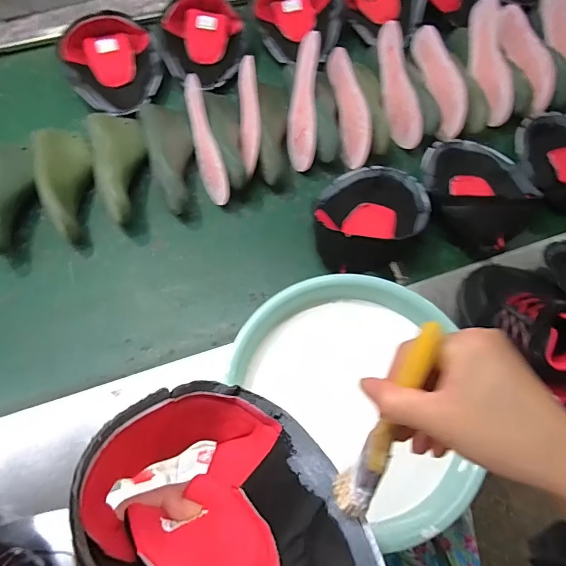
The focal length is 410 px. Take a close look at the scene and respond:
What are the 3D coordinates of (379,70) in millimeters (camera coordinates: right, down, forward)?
(196, -435, 830)

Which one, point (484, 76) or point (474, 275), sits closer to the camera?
point (474, 275)

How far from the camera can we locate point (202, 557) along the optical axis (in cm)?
27.2

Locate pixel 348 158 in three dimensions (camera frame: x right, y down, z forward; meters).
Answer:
(0.124, -0.237, 0.773)

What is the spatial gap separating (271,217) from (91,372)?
39.7 cm

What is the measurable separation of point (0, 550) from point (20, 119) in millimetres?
764

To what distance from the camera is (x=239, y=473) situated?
334mm

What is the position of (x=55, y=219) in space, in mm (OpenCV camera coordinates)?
(-371, -104, 663)

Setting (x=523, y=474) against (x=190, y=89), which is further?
(x=190, y=89)

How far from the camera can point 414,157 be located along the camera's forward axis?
77.3cm

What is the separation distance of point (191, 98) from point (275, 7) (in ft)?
1.168

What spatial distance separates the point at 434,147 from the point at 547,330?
1.304ft

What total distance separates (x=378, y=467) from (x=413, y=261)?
496mm

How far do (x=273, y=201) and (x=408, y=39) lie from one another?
46.5 cm

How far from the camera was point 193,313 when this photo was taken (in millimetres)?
669

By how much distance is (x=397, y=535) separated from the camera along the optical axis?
1.397 feet

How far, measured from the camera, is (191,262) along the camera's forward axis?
27.79 inches

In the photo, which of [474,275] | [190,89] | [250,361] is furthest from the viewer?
[190,89]

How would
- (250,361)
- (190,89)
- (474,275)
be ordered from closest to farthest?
1. (250,361)
2. (474,275)
3. (190,89)

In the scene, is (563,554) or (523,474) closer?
(523,474)

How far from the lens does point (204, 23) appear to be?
854 mm

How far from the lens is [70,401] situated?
593 millimetres

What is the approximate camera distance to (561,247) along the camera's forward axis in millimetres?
631
